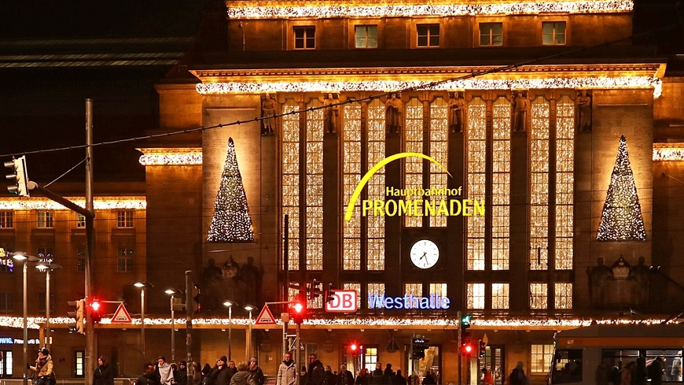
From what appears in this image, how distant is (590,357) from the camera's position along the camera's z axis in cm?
4685

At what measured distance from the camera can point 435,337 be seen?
70.9m

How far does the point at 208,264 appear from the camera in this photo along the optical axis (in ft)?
238

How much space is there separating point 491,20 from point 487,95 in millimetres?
4354

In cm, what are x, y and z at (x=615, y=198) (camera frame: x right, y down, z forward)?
(1562, 36, 7047)

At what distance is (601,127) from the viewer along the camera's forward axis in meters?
71.2

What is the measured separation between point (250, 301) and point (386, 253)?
27.8 ft

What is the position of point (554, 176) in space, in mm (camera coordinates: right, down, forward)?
(12361, -914, 71970)

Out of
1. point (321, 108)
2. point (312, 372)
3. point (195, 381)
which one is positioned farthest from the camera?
point (321, 108)

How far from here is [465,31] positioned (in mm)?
72119

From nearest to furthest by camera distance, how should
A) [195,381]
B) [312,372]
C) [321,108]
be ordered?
[195,381], [312,372], [321,108]

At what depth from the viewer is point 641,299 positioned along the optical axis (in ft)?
228

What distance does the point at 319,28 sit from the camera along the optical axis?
241 ft

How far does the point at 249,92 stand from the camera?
73259 millimetres

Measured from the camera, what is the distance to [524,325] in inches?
2724

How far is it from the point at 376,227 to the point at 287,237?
18.5ft

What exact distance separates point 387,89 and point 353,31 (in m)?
4.41

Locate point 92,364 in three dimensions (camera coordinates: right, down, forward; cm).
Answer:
(-730, 504, 3642)

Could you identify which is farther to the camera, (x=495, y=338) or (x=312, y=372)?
(x=495, y=338)

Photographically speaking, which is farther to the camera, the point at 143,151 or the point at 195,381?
the point at 143,151

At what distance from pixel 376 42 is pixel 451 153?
7.83 meters

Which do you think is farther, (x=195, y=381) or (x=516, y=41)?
(x=516, y=41)

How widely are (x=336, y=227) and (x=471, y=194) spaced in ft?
26.7
